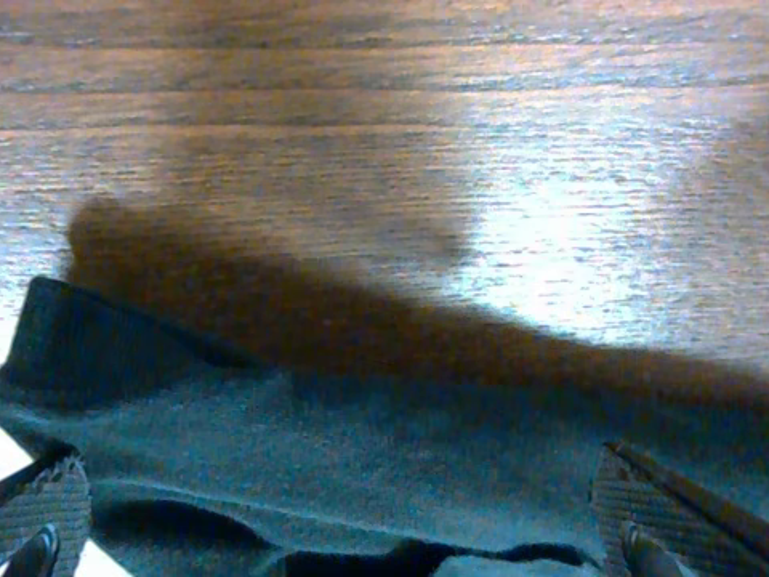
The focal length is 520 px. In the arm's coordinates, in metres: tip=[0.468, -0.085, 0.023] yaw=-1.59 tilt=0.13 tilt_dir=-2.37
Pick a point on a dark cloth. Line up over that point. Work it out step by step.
Dark cloth: at (263, 464)
Going straight down, the gripper lands at: (330, 383)
Error right in the picture ≈ -0.017 m
Error up in the picture ≈ -0.018 m
Picture right, in the arm's axes = (cos(yaw), sin(yaw)) = (cos(-1.59), sin(-1.59)) = (-0.019, -1.000)
Picture up, in the arm's axes = (-sin(yaw), cos(yaw)) = (1.000, -0.019)
Move = error right × picture right + error up × picture up = -0.017 × (-0.019, -1.000) + (-0.018) × (1.000, -0.019) = (-0.018, 0.017) m
New position = tip + move = (0.468, -0.085) + (-0.018, 0.017) = (0.450, -0.068) m
Distance to move = √((-0.018)² + 0.017²) = 0.025 m
Already lined up (within 0.02 m)? 0.025 ≥ 0.02, so no
